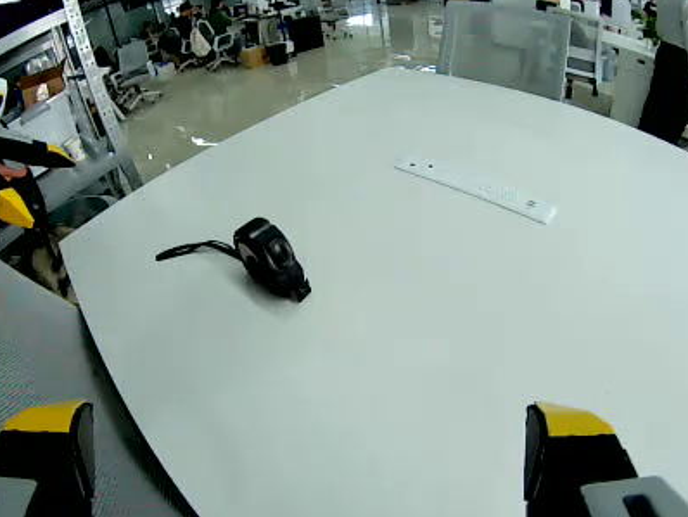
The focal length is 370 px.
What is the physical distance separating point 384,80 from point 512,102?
0.41 metres

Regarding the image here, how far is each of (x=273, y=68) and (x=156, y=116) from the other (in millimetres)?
1610

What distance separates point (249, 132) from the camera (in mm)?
857

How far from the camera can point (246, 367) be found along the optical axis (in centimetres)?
38.4

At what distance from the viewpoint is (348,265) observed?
48.7cm

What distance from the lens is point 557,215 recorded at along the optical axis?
514 millimetres

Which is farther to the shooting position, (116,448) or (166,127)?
(166,127)

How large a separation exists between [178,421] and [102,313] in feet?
0.78

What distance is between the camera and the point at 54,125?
100.2 centimetres

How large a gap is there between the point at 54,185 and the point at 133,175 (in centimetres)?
30.9

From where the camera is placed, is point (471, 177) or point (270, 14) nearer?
point (471, 177)

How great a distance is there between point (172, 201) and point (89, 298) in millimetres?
263

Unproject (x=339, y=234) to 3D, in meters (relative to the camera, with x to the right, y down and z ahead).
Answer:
(-0.006, -0.035, 0.535)

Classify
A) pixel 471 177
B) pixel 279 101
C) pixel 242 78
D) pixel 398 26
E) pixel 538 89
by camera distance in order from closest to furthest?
1. pixel 471 177
2. pixel 538 89
3. pixel 279 101
4. pixel 242 78
5. pixel 398 26

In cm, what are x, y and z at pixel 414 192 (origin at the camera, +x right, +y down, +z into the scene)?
(11.6, -10.6, 59.1)

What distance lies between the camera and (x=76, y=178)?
98.2 cm

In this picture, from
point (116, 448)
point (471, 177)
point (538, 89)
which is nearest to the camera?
point (116, 448)

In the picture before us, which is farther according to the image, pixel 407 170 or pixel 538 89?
pixel 538 89

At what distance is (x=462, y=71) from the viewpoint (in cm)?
105.7

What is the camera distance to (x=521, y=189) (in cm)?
57.0

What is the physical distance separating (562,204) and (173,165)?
107.80 inches

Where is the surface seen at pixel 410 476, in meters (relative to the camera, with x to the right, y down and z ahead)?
(0.065, 0.195, 0.285)

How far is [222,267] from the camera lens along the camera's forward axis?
0.51 metres
